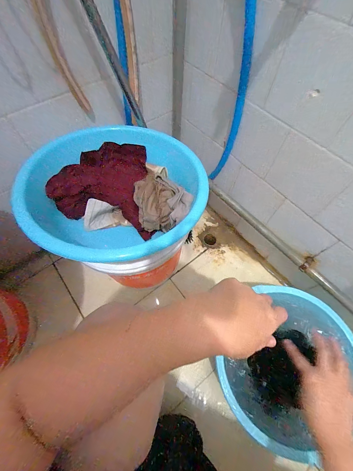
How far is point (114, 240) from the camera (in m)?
0.390
